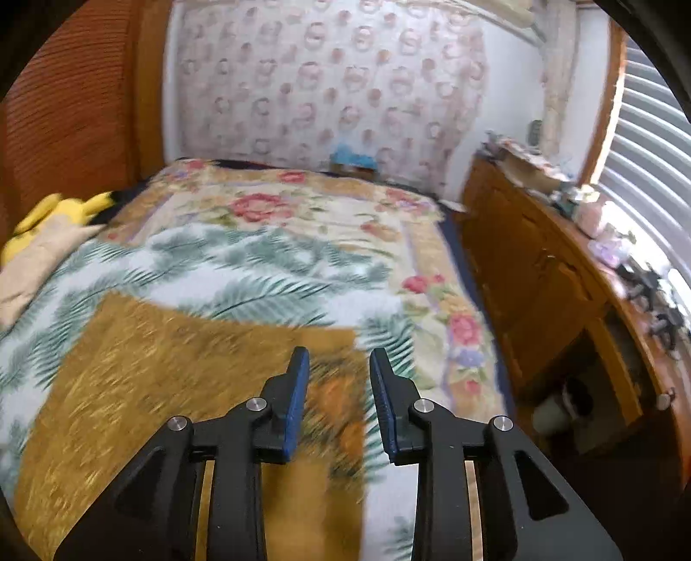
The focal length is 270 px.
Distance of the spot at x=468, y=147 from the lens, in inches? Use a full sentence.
The spot at x=468, y=147 is at a depth of 63.8 in.
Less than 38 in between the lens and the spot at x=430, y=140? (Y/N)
N.
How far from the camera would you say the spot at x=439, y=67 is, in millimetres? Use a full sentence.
The spot at x=439, y=67 lies at roughly 1238 mm from the camera.
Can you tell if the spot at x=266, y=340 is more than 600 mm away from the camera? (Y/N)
N.
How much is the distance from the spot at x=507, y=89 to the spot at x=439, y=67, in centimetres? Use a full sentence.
The 3D distance between the spot at x=507, y=89 and the spot at x=439, y=67 comes to 55.2 cm.
